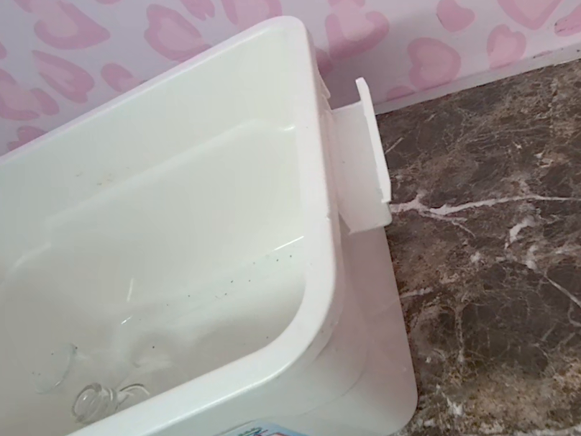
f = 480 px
Which is nearest the camera out of the surface at (334, 47) and the surface at (33, 119)?
Answer:
The surface at (334, 47) is closer to the camera.
Do you think the surface at (300, 54) or the surface at (29, 147) is closer to the camera?
Answer:
The surface at (300, 54) is closest.
Please determine how far apart the surface at (144, 362) and the surface at (33, 119) are. Give it in mm.
Answer:
That's roughly 338 mm.
What's the z-distance of the surface at (144, 362) from the camera? Give it in mm.
Answer:
It's about 482 mm away.
